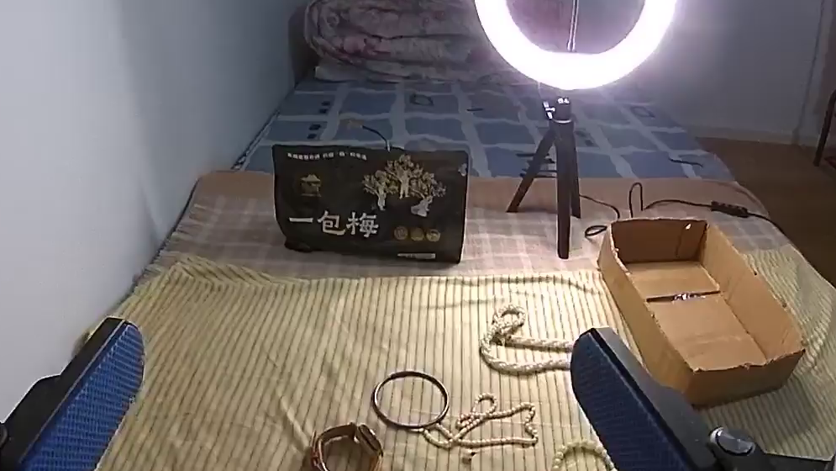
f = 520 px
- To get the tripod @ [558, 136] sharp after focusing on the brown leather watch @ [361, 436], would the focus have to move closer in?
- No.
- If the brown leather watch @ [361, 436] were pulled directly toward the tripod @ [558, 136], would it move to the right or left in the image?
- Right.
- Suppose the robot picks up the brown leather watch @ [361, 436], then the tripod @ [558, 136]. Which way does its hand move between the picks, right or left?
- Right.
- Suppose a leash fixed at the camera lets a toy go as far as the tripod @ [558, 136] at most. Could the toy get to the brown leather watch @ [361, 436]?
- Yes.
